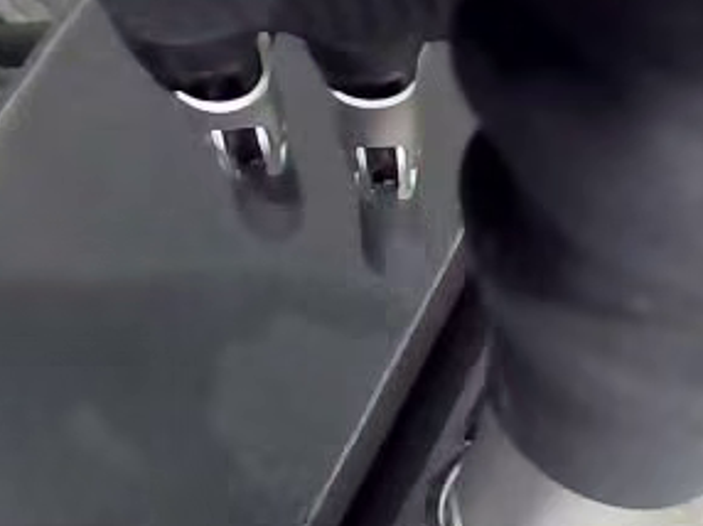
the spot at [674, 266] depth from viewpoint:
2.4 in.
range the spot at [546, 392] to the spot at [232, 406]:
7.8 in.
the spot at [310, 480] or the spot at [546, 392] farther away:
The spot at [310, 480].
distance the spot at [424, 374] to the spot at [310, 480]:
1.9 in.
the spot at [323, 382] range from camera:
9.7 in.
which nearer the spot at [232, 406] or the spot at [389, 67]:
The spot at [389, 67].
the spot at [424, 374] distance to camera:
9.0 in.
